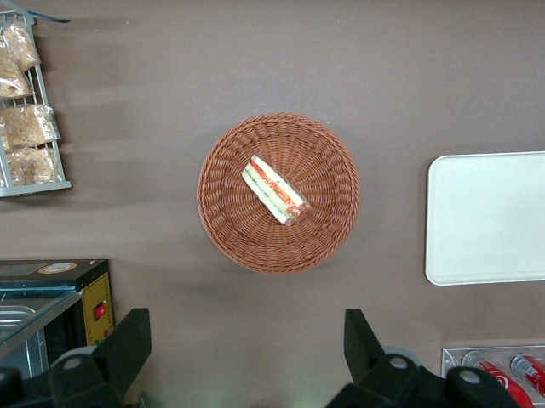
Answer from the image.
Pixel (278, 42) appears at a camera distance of 58 centimeters.
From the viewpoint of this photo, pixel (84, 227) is 63 centimeters away.
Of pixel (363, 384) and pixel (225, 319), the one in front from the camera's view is pixel (363, 384).
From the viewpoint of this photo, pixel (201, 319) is 66 centimeters away.
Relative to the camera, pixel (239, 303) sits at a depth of 65 centimeters.
